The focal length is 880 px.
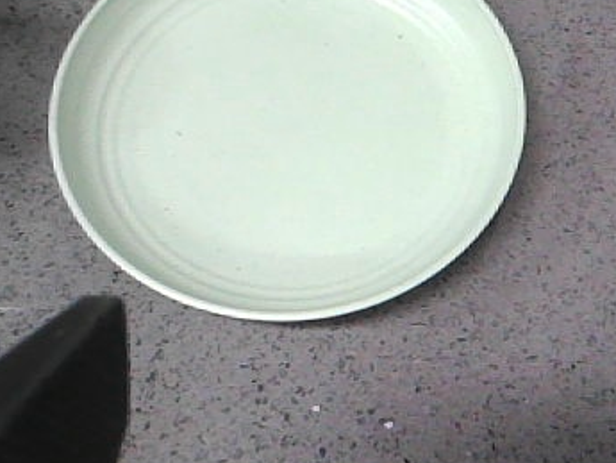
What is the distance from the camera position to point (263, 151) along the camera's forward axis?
38.6 cm

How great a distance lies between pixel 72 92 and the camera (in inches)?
15.12

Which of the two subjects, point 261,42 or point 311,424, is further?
point 261,42

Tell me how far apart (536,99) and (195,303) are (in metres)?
0.182

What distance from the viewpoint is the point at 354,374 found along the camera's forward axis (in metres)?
0.352

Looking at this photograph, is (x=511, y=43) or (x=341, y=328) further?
(x=511, y=43)

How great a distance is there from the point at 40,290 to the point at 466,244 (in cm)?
17.1

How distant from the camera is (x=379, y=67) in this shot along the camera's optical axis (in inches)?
15.69

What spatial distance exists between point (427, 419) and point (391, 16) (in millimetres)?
181

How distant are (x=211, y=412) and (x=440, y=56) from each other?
0.592 feet

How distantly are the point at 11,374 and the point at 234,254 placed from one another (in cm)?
26.7

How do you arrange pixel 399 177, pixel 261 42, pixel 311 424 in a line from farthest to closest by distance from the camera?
pixel 261 42 > pixel 399 177 > pixel 311 424

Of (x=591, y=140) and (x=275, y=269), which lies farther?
(x=591, y=140)

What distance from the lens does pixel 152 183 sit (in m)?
0.382

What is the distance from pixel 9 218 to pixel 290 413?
0.144 meters

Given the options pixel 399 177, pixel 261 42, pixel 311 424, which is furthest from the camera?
pixel 261 42

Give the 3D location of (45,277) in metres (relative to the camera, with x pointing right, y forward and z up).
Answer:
(-0.105, 0.375, -0.018)

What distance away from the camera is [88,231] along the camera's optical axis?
0.351 m

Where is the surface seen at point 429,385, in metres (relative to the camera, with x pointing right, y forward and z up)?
(0.047, 0.350, -0.059)

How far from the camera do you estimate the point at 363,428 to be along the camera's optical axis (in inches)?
13.56

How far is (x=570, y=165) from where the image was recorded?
387 millimetres

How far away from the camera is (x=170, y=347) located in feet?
1.182

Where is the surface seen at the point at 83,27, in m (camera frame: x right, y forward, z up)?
(-0.097, 0.391, 0.089)
